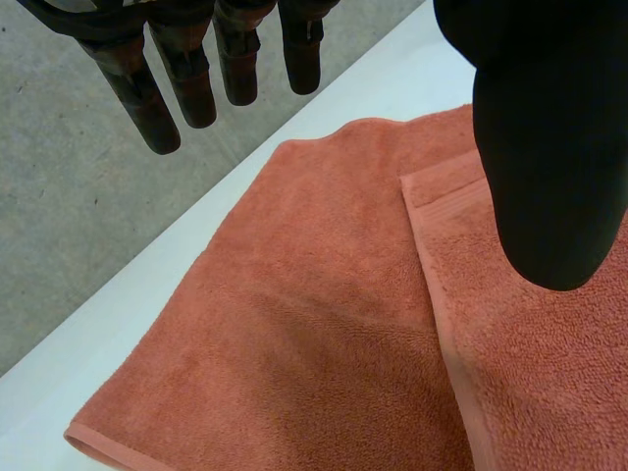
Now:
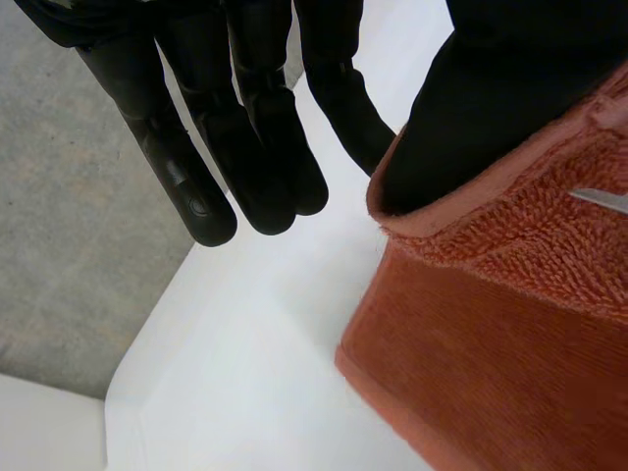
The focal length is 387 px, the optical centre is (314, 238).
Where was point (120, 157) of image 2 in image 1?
[42, 196]
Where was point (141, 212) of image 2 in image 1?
[49, 251]
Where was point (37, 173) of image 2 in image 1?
out of view
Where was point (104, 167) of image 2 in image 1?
[23, 202]
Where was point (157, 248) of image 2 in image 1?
[55, 289]
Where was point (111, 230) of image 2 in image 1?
[10, 262]
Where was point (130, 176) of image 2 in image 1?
[48, 215]
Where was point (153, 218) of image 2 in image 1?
[60, 259]
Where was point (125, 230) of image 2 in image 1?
[26, 265]
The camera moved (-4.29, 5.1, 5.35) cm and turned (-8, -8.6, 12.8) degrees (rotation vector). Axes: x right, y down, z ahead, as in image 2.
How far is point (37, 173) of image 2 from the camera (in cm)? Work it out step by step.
Match in image 1: out of view, so can't triangulate
Depth ~ 47.3 cm
